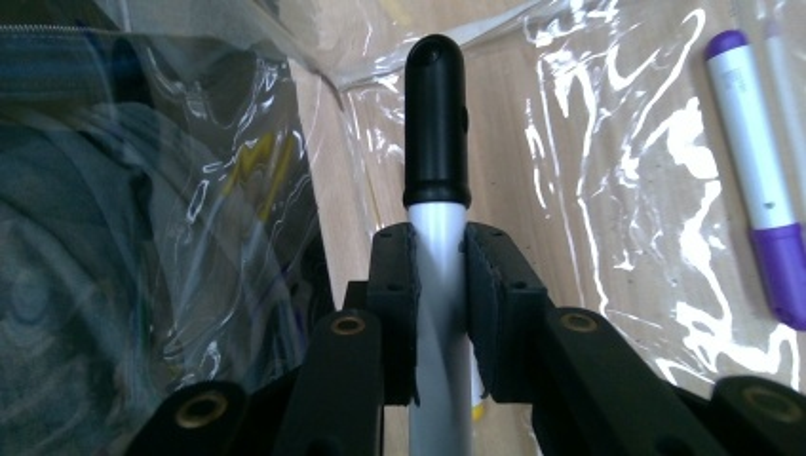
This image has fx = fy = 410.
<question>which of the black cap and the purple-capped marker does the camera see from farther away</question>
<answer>the purple-capped marker</answer>
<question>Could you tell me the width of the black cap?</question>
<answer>18 mm</answer>
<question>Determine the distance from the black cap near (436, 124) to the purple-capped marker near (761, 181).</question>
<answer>161 mm</answer>
